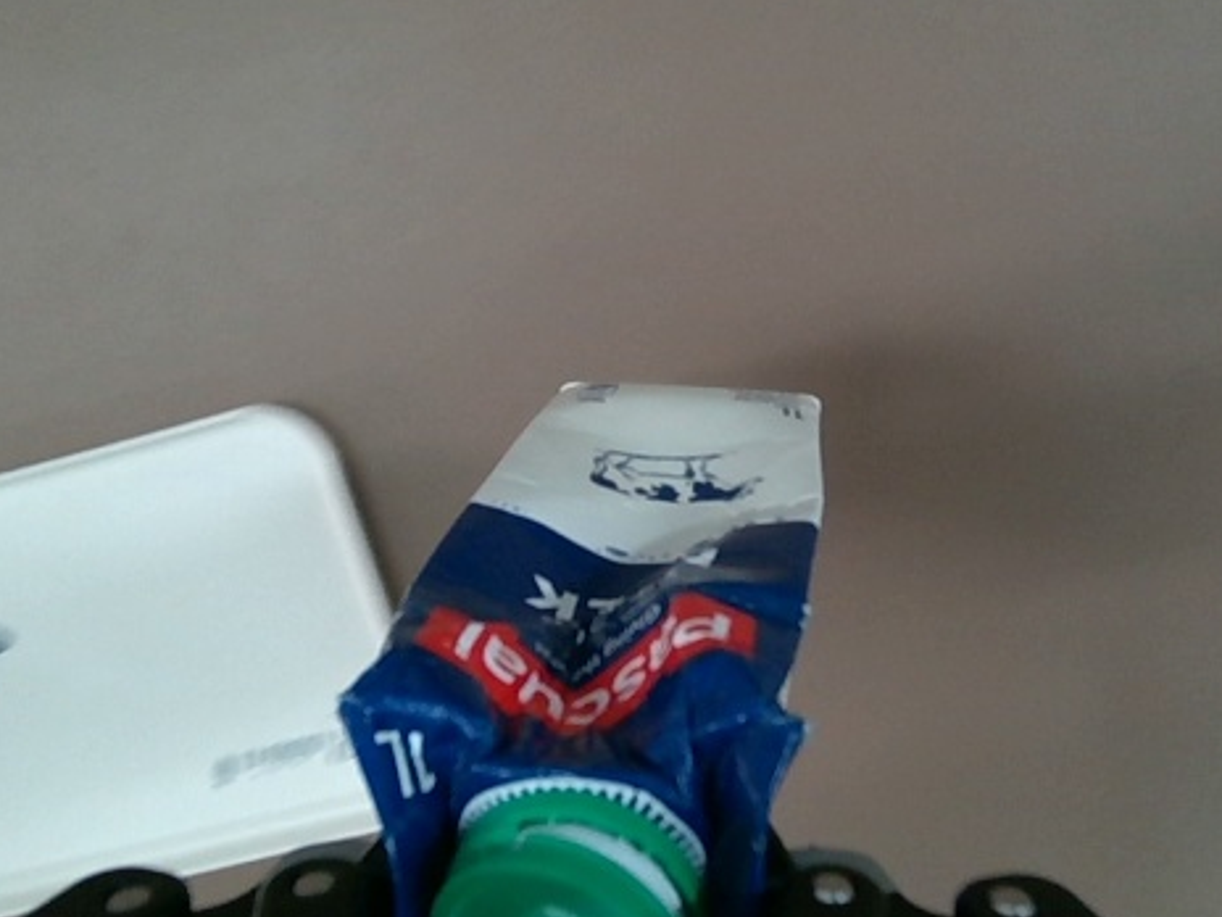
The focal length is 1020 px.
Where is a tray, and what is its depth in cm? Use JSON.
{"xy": [56, 641], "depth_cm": 49.1}
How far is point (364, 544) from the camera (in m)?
0.477
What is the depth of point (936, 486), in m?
0.477
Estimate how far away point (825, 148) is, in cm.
44.1
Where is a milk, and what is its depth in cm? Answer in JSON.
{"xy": [622, 641], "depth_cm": 15.0}
